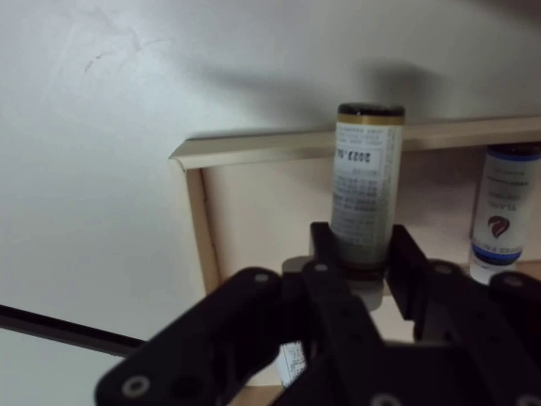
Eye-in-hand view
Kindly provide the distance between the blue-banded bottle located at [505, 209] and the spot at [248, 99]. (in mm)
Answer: approx. 133 millimetres
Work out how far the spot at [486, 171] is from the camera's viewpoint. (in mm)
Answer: approx. 196 millimetres
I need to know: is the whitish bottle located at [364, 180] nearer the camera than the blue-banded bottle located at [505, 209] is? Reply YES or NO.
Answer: YES
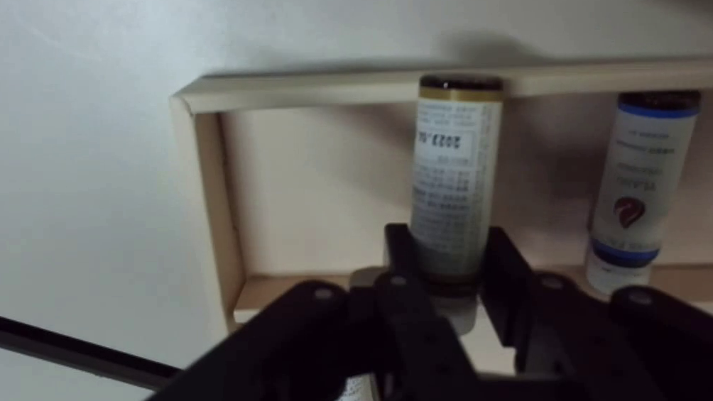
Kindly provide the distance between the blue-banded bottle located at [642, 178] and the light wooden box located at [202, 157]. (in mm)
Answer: approx. 149 millimetres
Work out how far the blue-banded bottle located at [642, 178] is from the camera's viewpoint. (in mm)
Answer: approx. 176 millimetres
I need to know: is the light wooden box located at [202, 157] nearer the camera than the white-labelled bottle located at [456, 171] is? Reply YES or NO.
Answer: NO
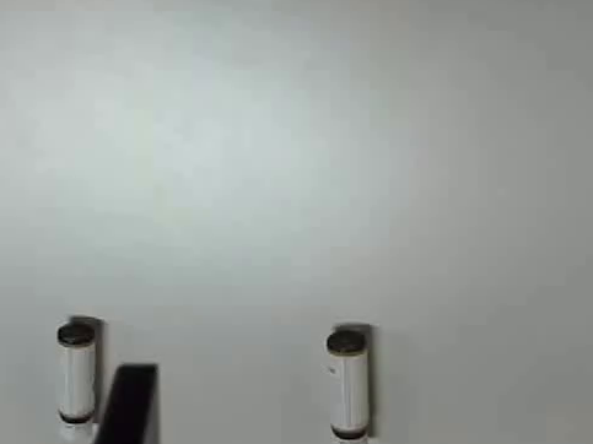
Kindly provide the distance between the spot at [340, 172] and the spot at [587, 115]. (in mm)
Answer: approx. 130 millimetres
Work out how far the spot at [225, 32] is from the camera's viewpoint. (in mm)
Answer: approx. 490 millimetres
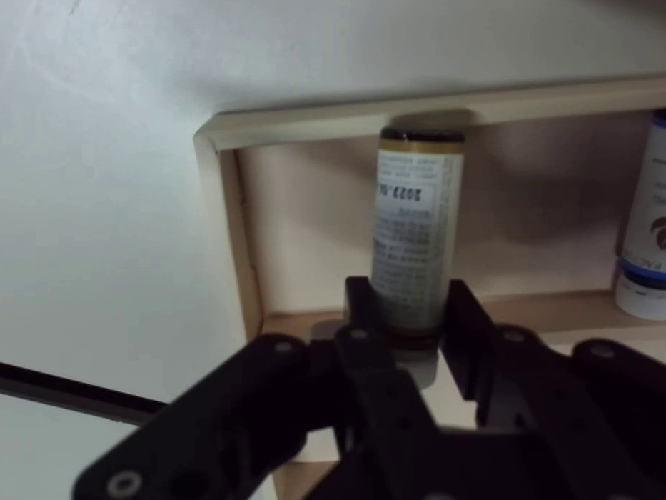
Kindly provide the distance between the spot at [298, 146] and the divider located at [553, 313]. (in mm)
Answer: approx. 119 millimetres
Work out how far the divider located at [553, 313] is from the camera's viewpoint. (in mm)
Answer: approx. 209 millimetres
